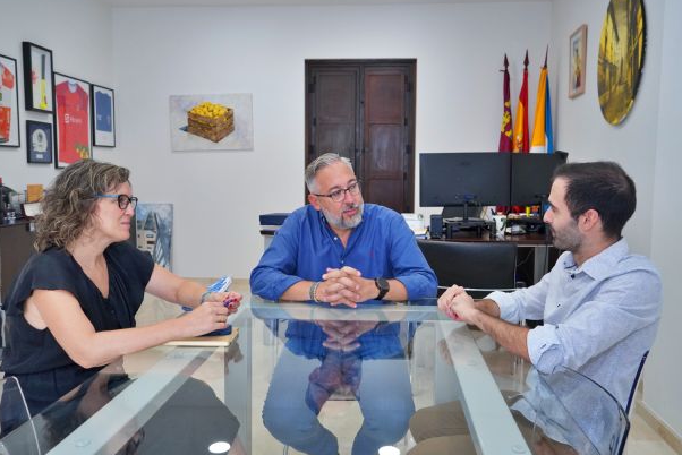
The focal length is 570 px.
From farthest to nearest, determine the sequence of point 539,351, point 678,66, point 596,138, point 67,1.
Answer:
point 67,1, point 596,138, point 678,66, point 539,351

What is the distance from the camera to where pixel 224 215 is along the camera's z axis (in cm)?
654

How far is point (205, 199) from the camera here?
21.5 ft

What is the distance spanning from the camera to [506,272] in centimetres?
313

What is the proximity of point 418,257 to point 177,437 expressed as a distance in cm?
132

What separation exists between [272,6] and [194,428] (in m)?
5.74

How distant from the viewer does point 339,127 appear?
642cm

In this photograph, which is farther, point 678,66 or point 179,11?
point 179,11

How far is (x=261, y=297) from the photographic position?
86.5 inches

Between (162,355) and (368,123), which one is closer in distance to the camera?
(162,355)

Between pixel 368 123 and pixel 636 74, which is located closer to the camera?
pixel 636 74

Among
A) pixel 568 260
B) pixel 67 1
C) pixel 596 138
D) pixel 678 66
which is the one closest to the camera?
pixel 568 260

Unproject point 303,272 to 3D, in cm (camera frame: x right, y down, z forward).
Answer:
(-16, 18, 235)

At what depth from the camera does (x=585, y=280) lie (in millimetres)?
1578

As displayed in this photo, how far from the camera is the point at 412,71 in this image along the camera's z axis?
628 centimetres

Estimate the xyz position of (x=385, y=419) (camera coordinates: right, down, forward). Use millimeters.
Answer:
(114, 490, 1461)

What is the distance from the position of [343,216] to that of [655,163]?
5.67 ft

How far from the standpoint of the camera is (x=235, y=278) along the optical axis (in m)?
6.57

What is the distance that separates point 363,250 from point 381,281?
0.73ft

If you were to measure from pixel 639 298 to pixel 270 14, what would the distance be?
18.5 feet

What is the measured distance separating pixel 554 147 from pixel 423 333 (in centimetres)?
454

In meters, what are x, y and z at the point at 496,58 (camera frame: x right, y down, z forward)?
(1.66, -1.81, 6.11)

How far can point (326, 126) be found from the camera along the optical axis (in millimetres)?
6422
